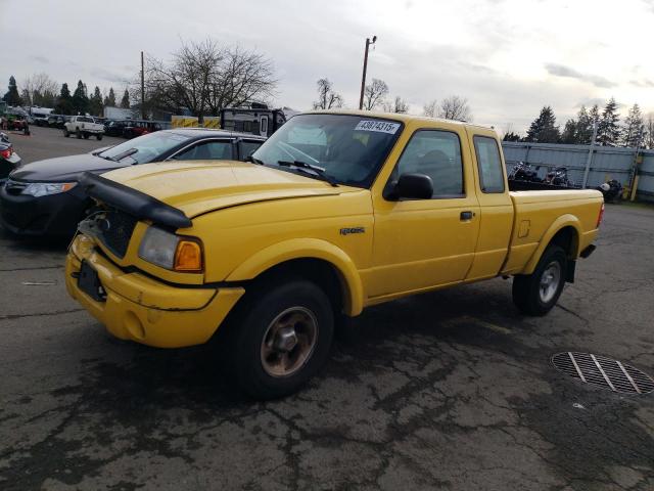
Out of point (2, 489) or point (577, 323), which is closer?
point (2, 489)

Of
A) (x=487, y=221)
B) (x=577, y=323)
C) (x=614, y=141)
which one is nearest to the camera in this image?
(x=487, y=221)

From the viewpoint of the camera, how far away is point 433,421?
10.9ft

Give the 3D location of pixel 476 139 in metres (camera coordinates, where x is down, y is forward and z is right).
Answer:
(-0.94, 4.59, 1.33)

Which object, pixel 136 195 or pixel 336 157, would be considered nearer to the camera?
pixel 136 195

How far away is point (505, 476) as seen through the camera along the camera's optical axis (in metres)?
2.85

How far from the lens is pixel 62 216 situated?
593 cm

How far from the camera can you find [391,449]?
2969 mm

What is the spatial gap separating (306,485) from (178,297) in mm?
1169

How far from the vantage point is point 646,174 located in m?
25.9

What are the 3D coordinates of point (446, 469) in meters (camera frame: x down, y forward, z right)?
(1.23, 2.85, 0.66)

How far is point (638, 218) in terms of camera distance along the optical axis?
18297 millimetres

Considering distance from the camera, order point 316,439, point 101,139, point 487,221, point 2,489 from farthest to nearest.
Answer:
1. point 101,139
2. point 487,221
3. point 316,439
4. point 2,489

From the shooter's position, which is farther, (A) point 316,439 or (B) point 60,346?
(B) point 60,346

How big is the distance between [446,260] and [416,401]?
1.23 meters

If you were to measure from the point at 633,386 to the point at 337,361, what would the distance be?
7.98 feet

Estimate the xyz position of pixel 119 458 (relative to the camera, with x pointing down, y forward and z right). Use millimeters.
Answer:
(1082, 2619, -1056)

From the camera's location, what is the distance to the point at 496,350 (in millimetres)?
4691

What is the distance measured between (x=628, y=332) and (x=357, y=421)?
12.7 ft

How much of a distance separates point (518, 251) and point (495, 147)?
3.39 feet

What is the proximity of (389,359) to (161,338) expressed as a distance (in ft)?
6.68

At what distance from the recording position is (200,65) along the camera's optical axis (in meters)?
36.5

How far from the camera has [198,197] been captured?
2984 mm
